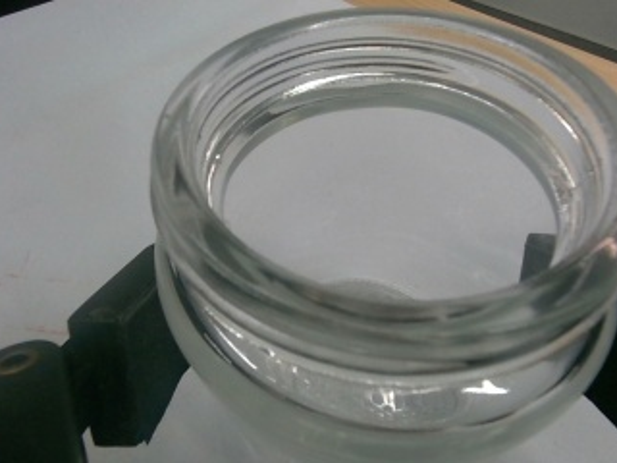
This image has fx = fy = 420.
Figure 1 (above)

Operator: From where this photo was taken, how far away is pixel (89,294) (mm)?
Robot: 176
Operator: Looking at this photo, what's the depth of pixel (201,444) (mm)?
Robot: 137
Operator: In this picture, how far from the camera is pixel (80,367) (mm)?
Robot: 69
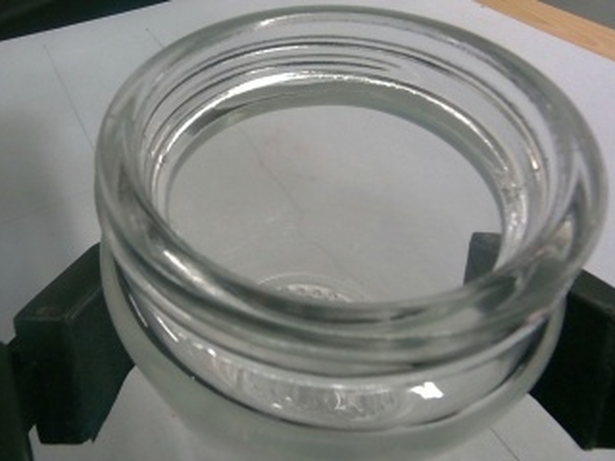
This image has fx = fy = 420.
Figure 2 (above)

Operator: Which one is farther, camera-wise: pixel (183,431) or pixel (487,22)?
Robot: pixel (487,22)
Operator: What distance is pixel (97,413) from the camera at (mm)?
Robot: 68
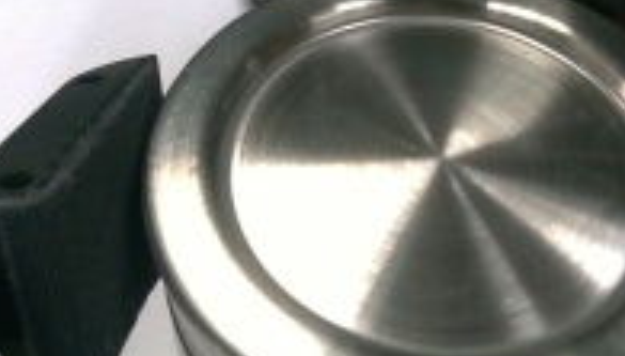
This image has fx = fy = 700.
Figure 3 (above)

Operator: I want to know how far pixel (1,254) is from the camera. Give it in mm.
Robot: 79
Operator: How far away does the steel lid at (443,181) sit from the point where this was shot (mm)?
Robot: 83
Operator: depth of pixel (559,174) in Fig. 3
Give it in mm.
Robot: 82
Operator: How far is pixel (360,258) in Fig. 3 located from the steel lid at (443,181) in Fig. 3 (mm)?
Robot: 14
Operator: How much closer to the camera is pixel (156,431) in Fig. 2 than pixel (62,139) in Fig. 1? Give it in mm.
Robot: 73
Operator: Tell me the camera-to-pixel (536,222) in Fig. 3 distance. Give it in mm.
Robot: 79
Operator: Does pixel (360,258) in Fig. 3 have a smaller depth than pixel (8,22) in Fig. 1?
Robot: Yes
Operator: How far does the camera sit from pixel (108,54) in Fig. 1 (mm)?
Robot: 294
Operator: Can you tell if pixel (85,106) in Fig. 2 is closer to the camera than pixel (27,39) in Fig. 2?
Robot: Yes
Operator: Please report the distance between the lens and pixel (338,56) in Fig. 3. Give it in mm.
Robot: 95
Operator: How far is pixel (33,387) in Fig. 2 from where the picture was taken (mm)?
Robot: 62
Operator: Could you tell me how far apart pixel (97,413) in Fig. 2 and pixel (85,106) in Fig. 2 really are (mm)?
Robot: 310
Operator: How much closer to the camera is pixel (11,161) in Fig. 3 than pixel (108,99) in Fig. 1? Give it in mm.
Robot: 181
